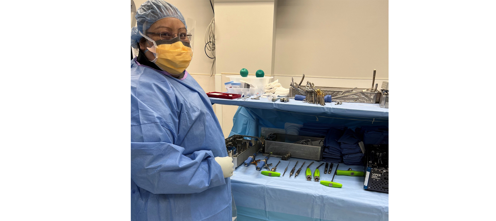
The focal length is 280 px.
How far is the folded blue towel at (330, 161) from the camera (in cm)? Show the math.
Opposite edges: (322, 160), (342, 161)
True size ≈ 14.9 cm
Size in the image = √((342 - 322)² + (161 - 160)²) = 20 px
Distance from the camera = focal length × true size / size in the image = 280 × 14.9 / 20 = 208.6 cm
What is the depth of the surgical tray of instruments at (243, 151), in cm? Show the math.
Opposite edges: (227, 154), (260, 139)
True size ≈ 28.3 cm
Size in the image = √((260 - 227)² + (154 - 139)²) = 36 px
Distance from the camera = focal length × true size / size in the image = 280 × 28.3 / 36 = 220.1 cm
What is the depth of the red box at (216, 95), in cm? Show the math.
Opposite edges: (207, 92), (225, 94)
True size ≈ 13.1 cm
Size in the image = √((225 - 207)² + (94 - 92)²) = 18 px
Distance from the camera = focal length × true size / size in the image = 280 × 13.1 / 18 = 203.8 cm
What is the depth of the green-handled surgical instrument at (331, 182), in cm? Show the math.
Opposite edges: (337, 163), (337, 187)
True size ≈ 14.3 cm
Size in the image = 187 - 163 = 24 px
Distance from the camera = focal length × true size / size in the image = 280 × 14.3 / 24 = 166.8 cm
